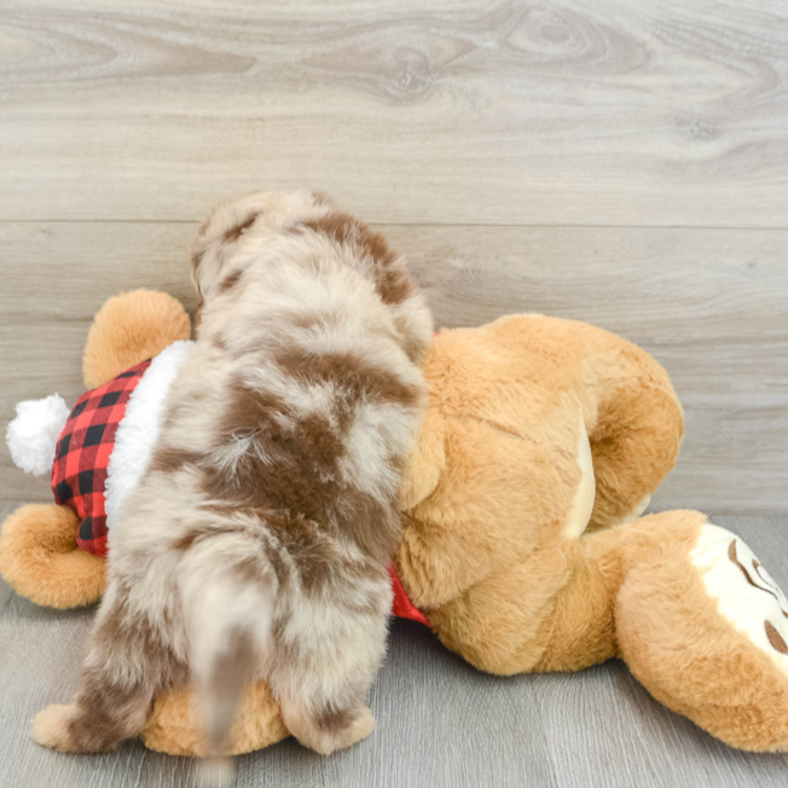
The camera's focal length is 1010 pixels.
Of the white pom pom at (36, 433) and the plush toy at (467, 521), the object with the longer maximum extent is the plush toy.
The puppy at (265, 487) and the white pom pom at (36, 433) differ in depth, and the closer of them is the puppy.
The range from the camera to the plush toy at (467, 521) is fifty-one centimetres.
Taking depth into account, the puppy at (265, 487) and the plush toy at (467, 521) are twelve centimetres apart.
